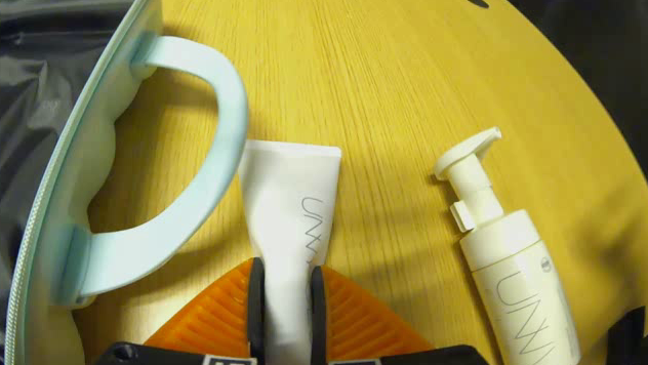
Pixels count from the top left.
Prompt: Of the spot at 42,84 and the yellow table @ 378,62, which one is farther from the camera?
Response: the yellow table @ 378,62

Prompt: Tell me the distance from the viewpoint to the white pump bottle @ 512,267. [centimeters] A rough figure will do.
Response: about 15 cm

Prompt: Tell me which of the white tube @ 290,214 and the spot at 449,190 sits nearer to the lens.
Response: the white tube @ 290,214

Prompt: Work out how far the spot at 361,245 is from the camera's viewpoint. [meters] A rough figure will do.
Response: about 0.18 m

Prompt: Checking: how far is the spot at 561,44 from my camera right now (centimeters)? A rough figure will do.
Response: about 56 cm

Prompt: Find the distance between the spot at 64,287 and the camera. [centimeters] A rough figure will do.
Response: about 9 cm

